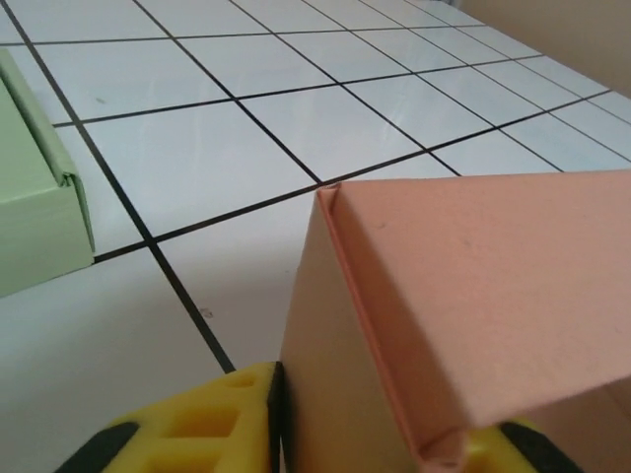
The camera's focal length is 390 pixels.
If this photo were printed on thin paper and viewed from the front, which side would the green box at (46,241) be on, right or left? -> left
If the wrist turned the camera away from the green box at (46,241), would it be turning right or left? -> right
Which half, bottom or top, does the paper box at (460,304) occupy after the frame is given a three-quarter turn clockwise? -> top
